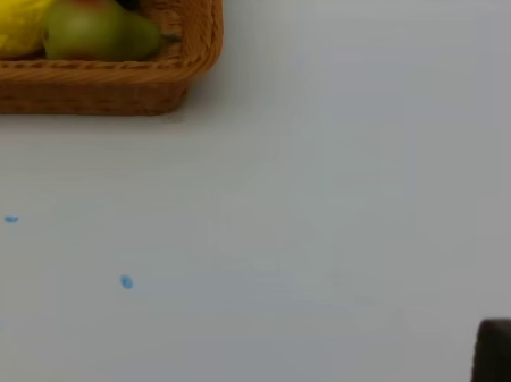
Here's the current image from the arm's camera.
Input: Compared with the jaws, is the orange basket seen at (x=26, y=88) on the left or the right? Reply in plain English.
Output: Horizontally, the orange basket is offset from the gripper to the left.
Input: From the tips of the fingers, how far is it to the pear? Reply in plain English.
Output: Straight-line range from the fingertips to the pear: 42.1 cm.
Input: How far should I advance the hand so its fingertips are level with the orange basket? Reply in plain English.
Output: The remaining forward travel before the fingers are even with the orange basket is 40.6 cm.
